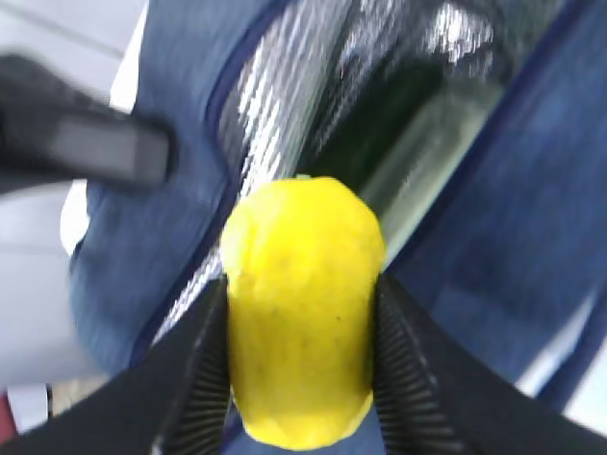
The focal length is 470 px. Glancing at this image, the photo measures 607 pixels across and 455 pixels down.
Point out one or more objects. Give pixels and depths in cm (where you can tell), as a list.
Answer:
- lemon (301,310): 10.5 cm
- lunch box (428,153)

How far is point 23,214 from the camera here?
78.2 cm

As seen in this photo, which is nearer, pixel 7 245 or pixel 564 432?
pixel 564 432

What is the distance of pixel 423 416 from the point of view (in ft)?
0.25

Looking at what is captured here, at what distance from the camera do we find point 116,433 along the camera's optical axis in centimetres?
6.2

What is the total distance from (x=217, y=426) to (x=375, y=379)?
0.122 feet

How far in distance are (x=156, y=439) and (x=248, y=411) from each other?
52 millimetres

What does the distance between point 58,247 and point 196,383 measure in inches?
34.91

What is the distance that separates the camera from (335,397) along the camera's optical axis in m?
0.11

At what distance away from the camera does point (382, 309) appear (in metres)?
0.10

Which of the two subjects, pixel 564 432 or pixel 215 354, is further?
pixel 215 354

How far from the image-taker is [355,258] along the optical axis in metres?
0.11

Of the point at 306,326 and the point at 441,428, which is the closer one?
the point at 441,428

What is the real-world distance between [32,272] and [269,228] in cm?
90.8

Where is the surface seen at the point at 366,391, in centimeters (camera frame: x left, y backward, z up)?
(-1.5, -11.4, -3.9)

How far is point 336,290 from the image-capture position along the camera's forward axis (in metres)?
0.11

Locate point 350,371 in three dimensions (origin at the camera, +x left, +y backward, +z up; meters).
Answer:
(-0.011, -0.109, -0.033)

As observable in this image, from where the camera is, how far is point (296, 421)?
107 mm
